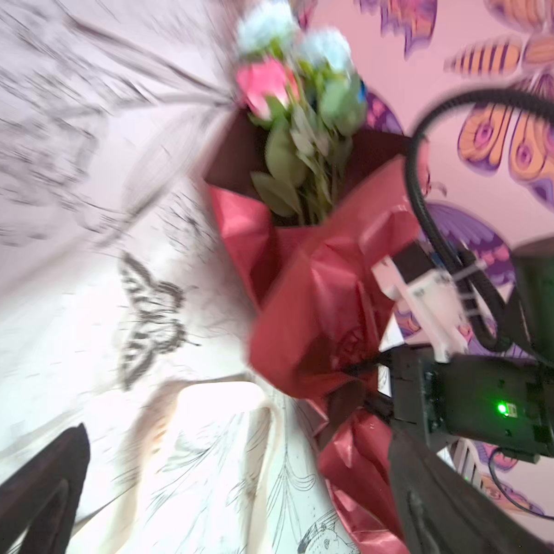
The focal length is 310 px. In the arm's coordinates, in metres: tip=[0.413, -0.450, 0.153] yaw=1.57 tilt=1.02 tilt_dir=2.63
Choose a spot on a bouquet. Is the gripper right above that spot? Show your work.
Bouquet: pixel (301, 85)
Spot straight below the gripper: (93, 425)
Offset right in the picture: about 0.147 m
Offset up in the picture: about 0.315 m
Picture right, in the arm's axes = (cos(yaw), sin(yaw)) = (cos(1.57), sin(1.57)) = (0.001, 1.000)
Picture up, in the arm's axes = (-sin(yaw), cos(yaw)) = (-1.000, 0.001)
Move = offset right * picture right + offset up * picture up = 0.147 * (0.001, 1.000) + 0.315 * (-1.000, 0.001) = (-0.315, 0.147) m
Target = tip + move = (0.413, -0.450) + (-0.315, 0.147) = (0.098, -0.303) m
Distance to move = sqrt((-0.315)^2 + 0.147^2) = 0.348 m
Lined up (within 0.02 m)? 0.348 >= 0.02, so no
